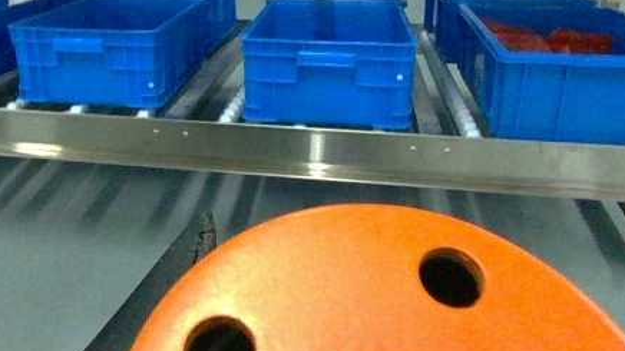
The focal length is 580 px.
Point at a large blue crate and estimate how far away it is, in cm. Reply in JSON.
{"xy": [106, 49], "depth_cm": 116.2}
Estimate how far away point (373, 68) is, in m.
1.048
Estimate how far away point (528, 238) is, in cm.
131.8
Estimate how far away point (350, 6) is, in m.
1.440
